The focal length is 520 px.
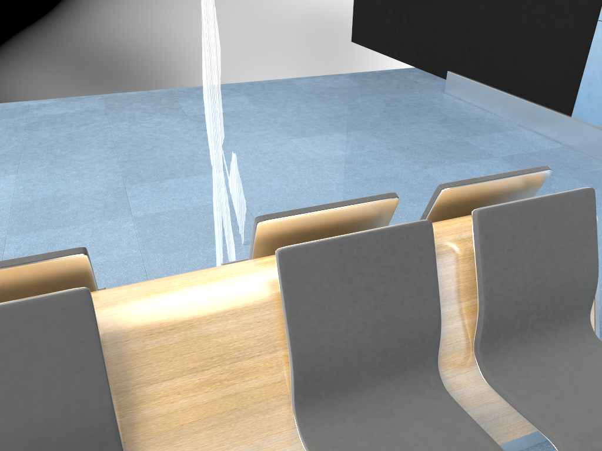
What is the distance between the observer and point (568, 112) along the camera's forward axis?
16.3 ft

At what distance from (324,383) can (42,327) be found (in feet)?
2.53

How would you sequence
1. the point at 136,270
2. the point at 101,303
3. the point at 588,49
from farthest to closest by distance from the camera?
the point at 588,49 > the point at 136,270 > the point at 101,303

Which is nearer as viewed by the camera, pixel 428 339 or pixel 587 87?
pixel 428 339

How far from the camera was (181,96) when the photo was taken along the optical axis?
5.82 metres

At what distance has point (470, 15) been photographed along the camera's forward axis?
6.00 meters

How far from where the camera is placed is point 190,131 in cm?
482

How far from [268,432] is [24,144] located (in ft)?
13.0

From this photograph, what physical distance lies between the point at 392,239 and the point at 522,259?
49 cm

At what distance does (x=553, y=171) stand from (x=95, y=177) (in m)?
3.55

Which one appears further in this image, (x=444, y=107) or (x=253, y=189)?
(x=444, y=107)

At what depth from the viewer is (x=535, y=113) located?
4891 mm

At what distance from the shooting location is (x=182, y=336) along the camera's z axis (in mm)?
1398

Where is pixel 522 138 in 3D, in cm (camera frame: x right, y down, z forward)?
(203, -80, 477)

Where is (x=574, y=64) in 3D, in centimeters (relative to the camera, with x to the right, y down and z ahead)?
(254, -150, 483)

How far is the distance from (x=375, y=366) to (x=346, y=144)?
10.6ft

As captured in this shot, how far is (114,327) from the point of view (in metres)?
1.34

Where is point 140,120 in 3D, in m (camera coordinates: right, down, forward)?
(-1.56, -1.02, 5.08)

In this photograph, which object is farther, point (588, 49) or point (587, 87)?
point (588, 49)

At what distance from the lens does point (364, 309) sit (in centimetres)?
150

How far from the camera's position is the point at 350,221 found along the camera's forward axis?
171 cm

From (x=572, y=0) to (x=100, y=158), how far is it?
439 centimetres

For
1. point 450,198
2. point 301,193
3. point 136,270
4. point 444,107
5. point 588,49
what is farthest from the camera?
point 444,107
